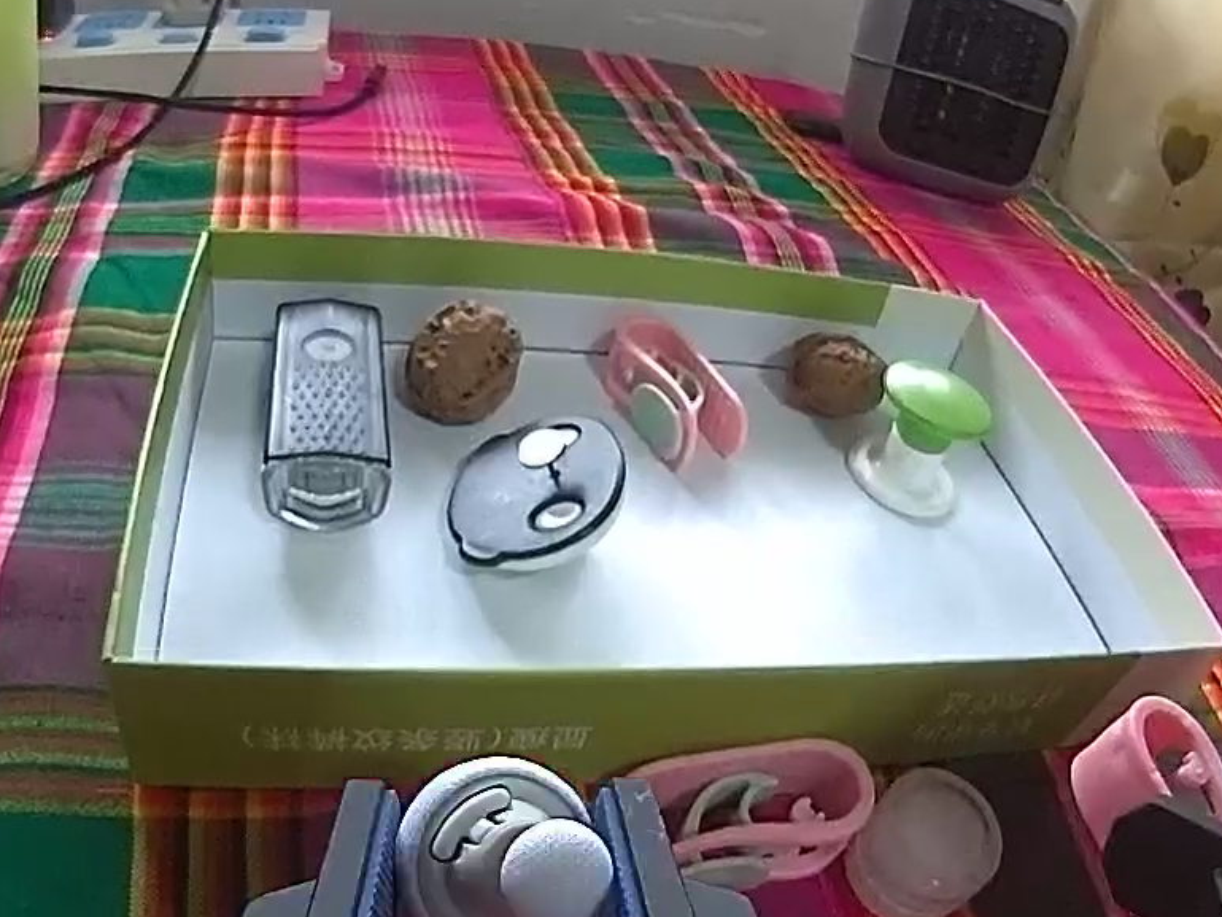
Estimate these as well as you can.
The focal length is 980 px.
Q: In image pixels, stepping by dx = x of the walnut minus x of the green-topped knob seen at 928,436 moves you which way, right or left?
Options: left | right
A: left
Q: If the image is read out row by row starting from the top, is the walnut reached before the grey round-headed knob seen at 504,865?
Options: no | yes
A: yes
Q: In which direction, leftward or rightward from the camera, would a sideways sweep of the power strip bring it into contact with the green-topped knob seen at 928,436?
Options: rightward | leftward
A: rightward
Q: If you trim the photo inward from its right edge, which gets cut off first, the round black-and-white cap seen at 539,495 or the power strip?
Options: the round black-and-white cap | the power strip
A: the round black-and-white cap
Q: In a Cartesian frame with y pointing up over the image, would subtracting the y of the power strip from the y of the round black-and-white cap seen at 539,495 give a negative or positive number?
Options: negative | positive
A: negative
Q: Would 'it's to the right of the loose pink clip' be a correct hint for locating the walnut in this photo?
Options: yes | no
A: no
